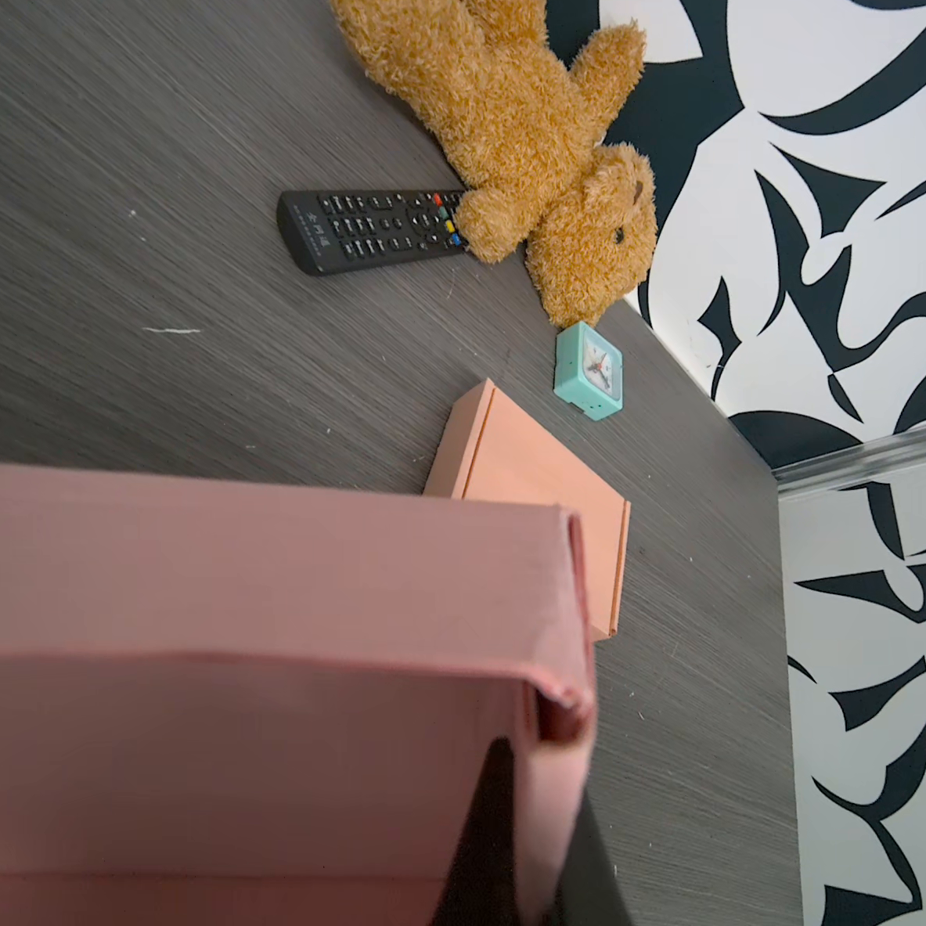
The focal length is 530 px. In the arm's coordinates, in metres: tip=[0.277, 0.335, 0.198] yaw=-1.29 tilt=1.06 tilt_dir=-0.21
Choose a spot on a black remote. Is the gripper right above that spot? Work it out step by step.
Black remote: at (346, 231)
Where the gripper would land: (237, 733)
Gap right in the picture ≈ 0.004 m
Gap up in the picture ≈ 0.252 m
Picture right, in the arm's axes = (cos(yaw), sin(yaw)) = (cos(-1.29), sin(-1.29)) = (0.277, -0.961)
Picture up, in the arm's axes = (-sin(yaw), cos(yaw)) = (0.961, 0.277)
Move = gap right · picture right + gap up · picture up = 0.004 · (0.277, -0.961) + 0.252 · (0.961, 0.277) = (0.243, 0.066) m
Target = tip + move = (0.277, 0.335) + (0.243, 0.066) = (0.520, 0.401) m
Distance to move = √(0.243² + 0.066²) = 0.252 m
Lined up (within 0.02 m)? 0.252 ≥ 0.02, so no
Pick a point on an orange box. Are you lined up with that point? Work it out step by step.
Orange box: at (502, 463)
Where the gripper would land: (237, 733)
Gap right in the picture ≈ 0.114 m
Gap up in the picture ≈ 0.138 m
Picture right, in the arm's axes = (cos(yaw), sin(yaw)) = (cos(-1.29), sin(-1.29)) = (0.277, -0.961)
Picture up, in the arm's axes = (-sin(yaw), cos(yaw)) = (0.961, 0.277)
Move = gap right · picture right + gap up · picture up = 0.114 · (0.277, -0.961) + 0.138 · (0.961, 0.277) = (0.164, -0.071) m
Target = tip + move = (0.277, 0.335) + (0.164, -0.071) = (0.441, 0.264) m
Distance to move = √(0.164² + (-0.071)²) = 0.179 m
Lined up (within 0.02 m)? 0.179 ≥ 0.02, so no
